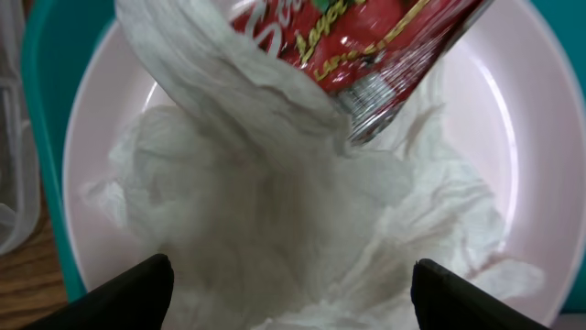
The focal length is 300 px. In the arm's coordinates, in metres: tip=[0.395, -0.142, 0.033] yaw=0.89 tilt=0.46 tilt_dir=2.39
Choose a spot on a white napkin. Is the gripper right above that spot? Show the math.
White napkin: pixel (294, 220)
Spot straight below the gripper: (288, 246)
Offset right in the image ≈ 0.003 m
Offset up in the image ≈ 0.011 m
Image right, in the arm's axes = (cos(yaw), sin(yaw)) = (cos(0.89), sin(0.89)) = (0.629, 0.777)
Image up, in the arm's axes = (-sin(yaw), cos(yaw)) = (-0.777, 0.629)
Move = offset right × image right + offset up × image up = 0.003 × (0.629, 0.777) + 0.011 × (-0.777, 0.629) = (-0.007, 0.009) m
New position = tip + move = (0.395, -0.142) + (-0.007, 0.009) = (0.388, -0.133) m
Length of the move = √((-0.007)² + 0.009²) = 0.011 m
Lined up (within 0.02 m)? 0.011 < 0.02, so yes
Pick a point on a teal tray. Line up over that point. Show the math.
Teal tray: pixel (68, 22)
Spot straight below the gripper: (288, 246)
Offset right in the image ≈ -0.087 m
Offset up in the image ≈ 0.089 m
Image right, in the arm's axes = (cos(yaw), sin(yaw)) = (cos(0.89), sin(0.89)) = (0.629, 0.777)
Image up, in the arm's axes = (-sin(yaw), cos(yaw)) = (-0.777, 0.629)
Move = offset right × image right + offset up × image up = -0.087 × (0.629, 0.777) + 0.089 × (-0.777, 0.629) = (-0.124, -0.012) m
New position = tip + move = (0.395, -0.142) + (-0.124, -0.012) = (0.271, -0.154) m
Length of the move = √((-0.124)² + (-0.012)²) = 0.125 m
Lined up before moving (within 0.02 m)? 0.125 ≥ 0.02, so no
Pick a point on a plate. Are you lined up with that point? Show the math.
Plate: pixel (514, 119)
Spot straight below the gripper: (288, 246)
Offset right in the image ≈ 0.097 m
Offset up in the image ≈ 0.055 m
Image right, in the arm's axes = (cos(yaw), sin(yaw)) = (cos(0.89), sin(0.89)) = (0.629, 0.777)
Image up, in the arm's axes = (-sin(yaw), cos(yaw)) = (-0.777, 0.629)
Move = offset right × image right + offset up × image up = 0.097 × (0.629, 0.777) + 0.055 × (-0.777, 0.629) = (0.018, 0.110) m
New position = tip + move = (0.395, -0.142) + (0.018, 0.110) = (0.413, -0.032) m
Length of the move = √(0.018² + 0.110²) = 0.111 m
Lined up (within 0.02 m)? 0.111 ≥ 0.02, so no
